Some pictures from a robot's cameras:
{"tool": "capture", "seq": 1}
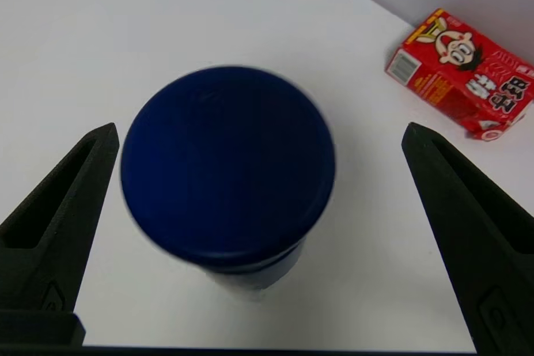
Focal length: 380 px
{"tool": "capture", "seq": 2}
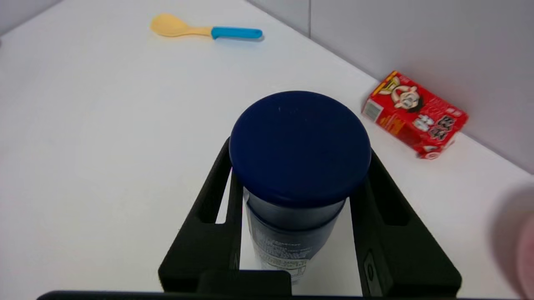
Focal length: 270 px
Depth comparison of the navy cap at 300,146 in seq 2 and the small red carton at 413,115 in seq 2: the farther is the small red carton.
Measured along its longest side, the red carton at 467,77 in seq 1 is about nine centimetres.
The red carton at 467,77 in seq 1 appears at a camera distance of twenty-six centimetres.
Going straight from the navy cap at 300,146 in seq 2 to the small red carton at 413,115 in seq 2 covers twenty-three centimetres.
